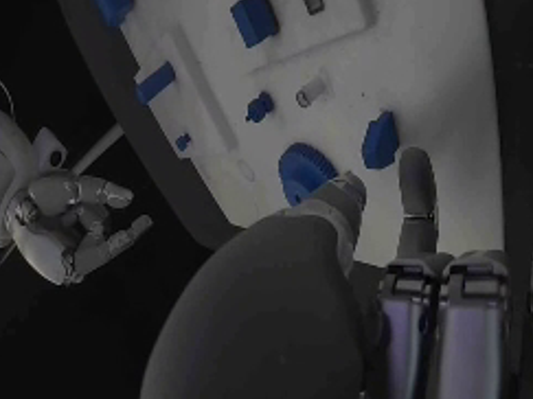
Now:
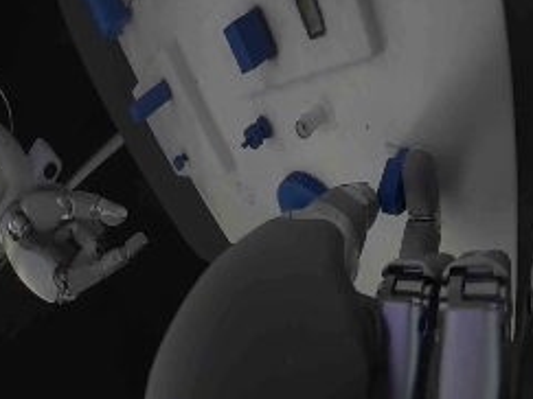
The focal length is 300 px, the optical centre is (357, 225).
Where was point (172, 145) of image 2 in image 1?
[174, 127]
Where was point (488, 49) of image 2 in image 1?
[467, 18]
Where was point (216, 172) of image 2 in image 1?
[217, 150]
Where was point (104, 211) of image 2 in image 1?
[110, 194]
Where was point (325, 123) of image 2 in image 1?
[324, 93]
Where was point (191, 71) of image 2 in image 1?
[195, 52]
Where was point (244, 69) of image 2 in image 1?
[249, 43]
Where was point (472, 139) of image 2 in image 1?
[457, 100]
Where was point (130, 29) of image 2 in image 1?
[133, 16]
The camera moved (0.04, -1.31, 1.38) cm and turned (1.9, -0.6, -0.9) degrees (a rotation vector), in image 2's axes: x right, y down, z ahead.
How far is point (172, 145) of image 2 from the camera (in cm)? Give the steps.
Same point in image 1: (174, 127)
Lens distortion: too large to triangulate
Depth by eye ≈ 30.3 cm
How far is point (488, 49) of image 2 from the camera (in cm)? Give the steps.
Same point in image 1: (467, 18)
Lens distortion: too large to triangulate
Depth by eye ≈ 9.6 cm
